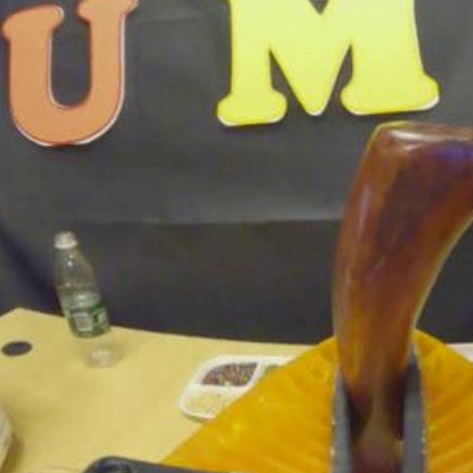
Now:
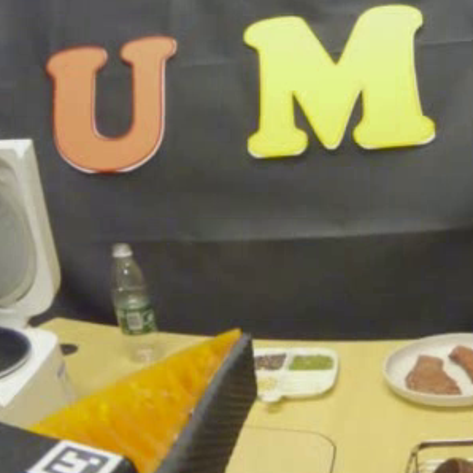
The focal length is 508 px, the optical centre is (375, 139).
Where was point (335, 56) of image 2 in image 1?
[320, 6]
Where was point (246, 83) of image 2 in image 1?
[217, 39]
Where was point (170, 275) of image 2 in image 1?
[136, 262]
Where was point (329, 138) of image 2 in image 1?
[312, 102]
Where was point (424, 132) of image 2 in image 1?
[426, 95]
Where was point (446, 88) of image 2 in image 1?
[453, 42]
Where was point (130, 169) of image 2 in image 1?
[89, 140]
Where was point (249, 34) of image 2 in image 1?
out of view
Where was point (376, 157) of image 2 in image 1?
[368, 125]
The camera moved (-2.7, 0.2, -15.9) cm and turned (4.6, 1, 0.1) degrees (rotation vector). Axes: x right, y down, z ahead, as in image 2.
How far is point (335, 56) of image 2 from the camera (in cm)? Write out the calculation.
Same point in image 1: (320, 6)
Lens distortion: too large to triangulate
Estimated depth ~ 97.6 cm
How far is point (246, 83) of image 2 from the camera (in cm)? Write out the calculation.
Same point in image 1: (217, 39)
Lens distortion: too large to triangulate
Estimated depth ~ 98.3 cm
